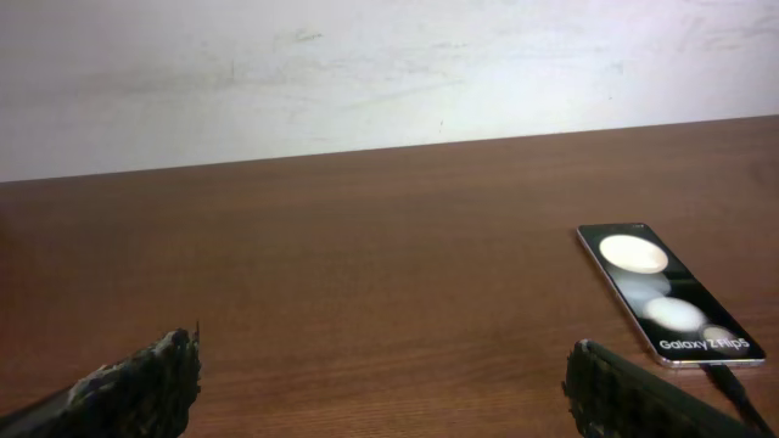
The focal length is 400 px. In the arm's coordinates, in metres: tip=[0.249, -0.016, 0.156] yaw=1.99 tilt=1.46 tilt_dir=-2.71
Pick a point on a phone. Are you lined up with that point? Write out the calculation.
Phone: pixel (694, 333)
Spot straight below the gripper: below the image
Gap right in the image: about 0.216 m
Gap up in the image: about 0.139 m
Image right, in the arm's axes = (cos(yaw), sin(yaw)) = (cos(1.99), sin(1.99)) = (-0.407, 0.913)
Image up, in the arm's axes = (-sin(yaw), cos(yaw)) = (-0.913, -0.407)
Move = gap right * image right + gap up * image up = 0.216 * (-0.407, 0.913) + 0.139 * (-0.913, -0.407) = (-0.215, 0.141) m
Goal = tip + move = (0.249, -0.016) + (-0.215, 0.141) = (0.034, 0.125) m
Length of the move = sqrt((-0.215)^2 + 0.141^2) = 0.257 m
Lined up (within 0.02 m)? 0.257 >= 0.02, so no
